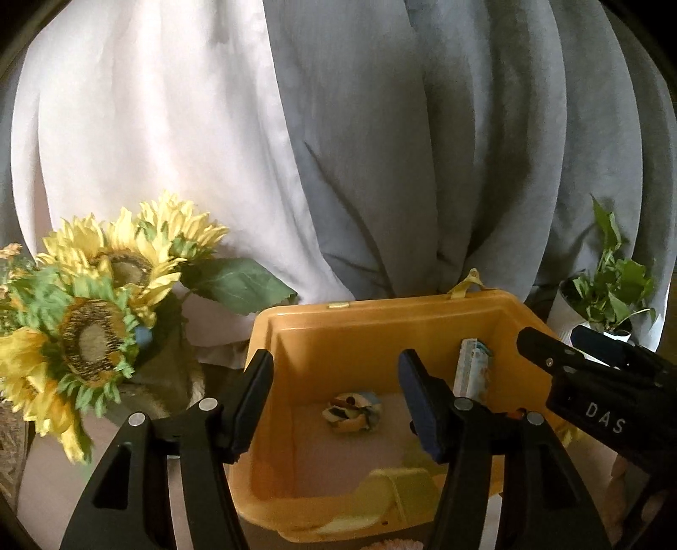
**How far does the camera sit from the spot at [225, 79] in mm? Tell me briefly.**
Depth: 167 millimetres.

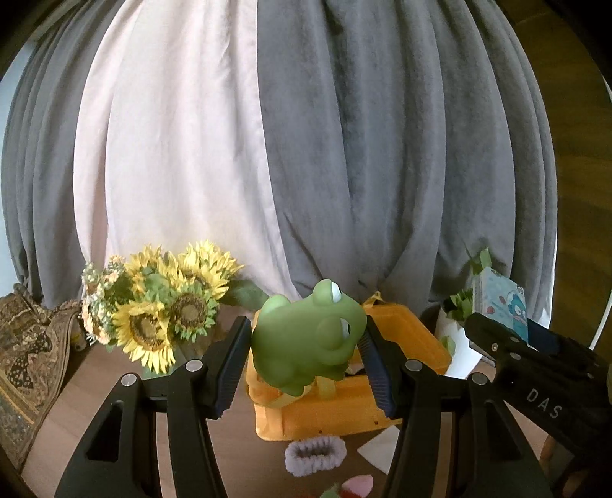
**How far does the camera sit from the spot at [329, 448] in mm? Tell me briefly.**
Depth: 240 millimetres.

